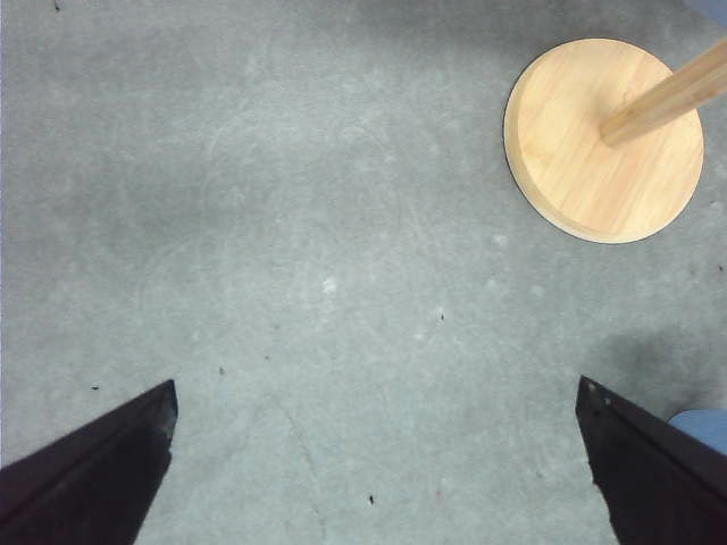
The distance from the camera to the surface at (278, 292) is 0.338 metres.
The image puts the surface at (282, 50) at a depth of 0.361 metres.
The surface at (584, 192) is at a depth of 0.367 metres.
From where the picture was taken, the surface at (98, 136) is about 0.333 metres away.
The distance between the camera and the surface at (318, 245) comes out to 0.347 metres.
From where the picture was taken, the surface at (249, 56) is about 0.356 metres away.
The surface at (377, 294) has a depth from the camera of 0.348 metres.
